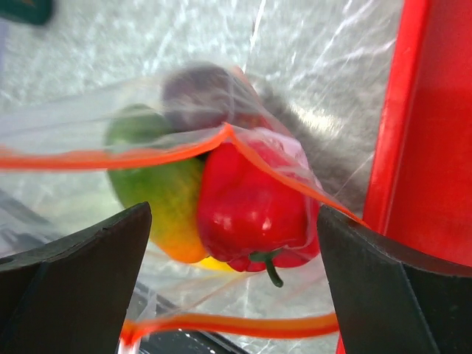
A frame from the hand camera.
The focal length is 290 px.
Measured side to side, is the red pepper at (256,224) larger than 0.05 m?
yes

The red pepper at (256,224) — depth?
0.154 m

